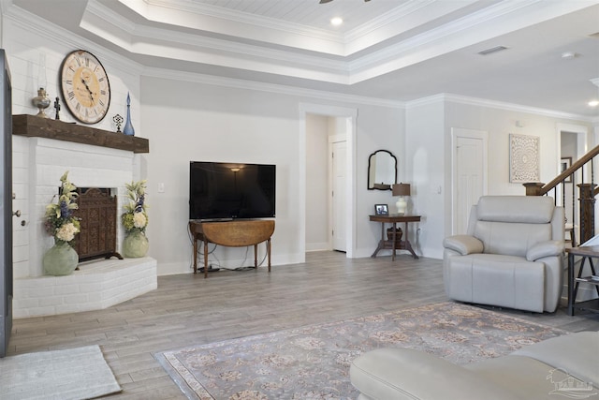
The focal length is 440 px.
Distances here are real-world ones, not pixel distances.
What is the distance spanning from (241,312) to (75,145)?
2137 mm

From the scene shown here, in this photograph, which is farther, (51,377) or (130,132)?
(130,132)

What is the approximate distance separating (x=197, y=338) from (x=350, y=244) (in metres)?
4.06

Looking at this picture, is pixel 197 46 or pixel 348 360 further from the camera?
pixel 197 46

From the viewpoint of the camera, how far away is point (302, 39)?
5.18 meters

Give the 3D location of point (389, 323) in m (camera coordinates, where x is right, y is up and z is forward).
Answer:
(0.66, -0.91, 3.23)

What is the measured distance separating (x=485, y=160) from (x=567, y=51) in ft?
8.96

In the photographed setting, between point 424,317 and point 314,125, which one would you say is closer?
point 424,317

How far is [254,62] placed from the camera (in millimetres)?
5227

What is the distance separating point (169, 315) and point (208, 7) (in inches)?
121

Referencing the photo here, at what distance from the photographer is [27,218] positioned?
361cm

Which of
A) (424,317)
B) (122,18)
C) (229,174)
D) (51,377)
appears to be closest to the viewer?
(51,377)

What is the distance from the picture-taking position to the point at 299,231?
617 cm

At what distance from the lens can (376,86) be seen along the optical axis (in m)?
6.05

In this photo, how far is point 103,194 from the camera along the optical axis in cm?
438

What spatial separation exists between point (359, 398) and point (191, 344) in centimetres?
182

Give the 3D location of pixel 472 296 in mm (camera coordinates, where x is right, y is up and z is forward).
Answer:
(1472, -822, 3748)

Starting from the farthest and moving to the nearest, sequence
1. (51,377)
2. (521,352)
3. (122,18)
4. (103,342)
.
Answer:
(122,18) > (103,342) > (51,377) > (521,352)

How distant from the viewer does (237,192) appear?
5.43 metres

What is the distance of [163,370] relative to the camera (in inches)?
94.2

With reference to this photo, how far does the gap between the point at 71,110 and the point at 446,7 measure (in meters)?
3.63

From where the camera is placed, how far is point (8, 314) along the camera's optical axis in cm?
267

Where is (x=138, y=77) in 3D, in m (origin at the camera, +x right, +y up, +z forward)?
(-1.84, 1.41, 5.05)
